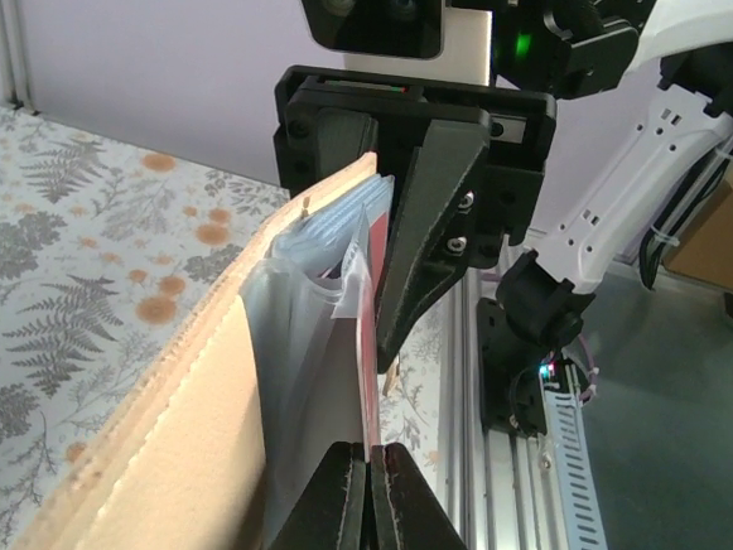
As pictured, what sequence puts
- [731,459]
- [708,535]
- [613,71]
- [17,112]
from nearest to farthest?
[613,71]
[708,535]
[731,459]
[17,112]

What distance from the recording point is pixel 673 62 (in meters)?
0.456

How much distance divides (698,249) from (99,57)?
37.74 inches

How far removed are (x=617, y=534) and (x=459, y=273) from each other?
44.0 cm

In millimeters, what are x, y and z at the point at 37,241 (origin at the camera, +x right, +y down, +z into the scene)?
(-371, -38, 604)

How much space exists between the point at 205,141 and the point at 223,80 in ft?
0.351

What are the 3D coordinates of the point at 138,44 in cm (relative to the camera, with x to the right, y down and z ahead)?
(-32.7, -33.0, 77.2)

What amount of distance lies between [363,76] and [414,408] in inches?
16.94

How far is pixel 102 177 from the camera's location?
72.0cm

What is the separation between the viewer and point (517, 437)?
0.573 metres

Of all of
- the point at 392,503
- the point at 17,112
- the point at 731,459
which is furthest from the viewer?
the point at 17,112

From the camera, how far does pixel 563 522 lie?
0.509 m

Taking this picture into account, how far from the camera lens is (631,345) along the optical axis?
73.7cm

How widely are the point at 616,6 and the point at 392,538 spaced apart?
28.5 cm

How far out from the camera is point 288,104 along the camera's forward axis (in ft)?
0.622

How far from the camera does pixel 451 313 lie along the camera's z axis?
2.280ft

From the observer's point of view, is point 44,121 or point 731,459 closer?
point 731,459

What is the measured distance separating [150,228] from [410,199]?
57.6 cm

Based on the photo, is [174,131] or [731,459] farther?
[174,131]

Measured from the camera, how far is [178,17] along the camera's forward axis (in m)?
0.744

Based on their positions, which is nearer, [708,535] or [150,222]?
[708,535]

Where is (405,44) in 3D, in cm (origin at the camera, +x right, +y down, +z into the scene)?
(1.2, -7.2, 16.9)

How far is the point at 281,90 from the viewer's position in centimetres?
19.8
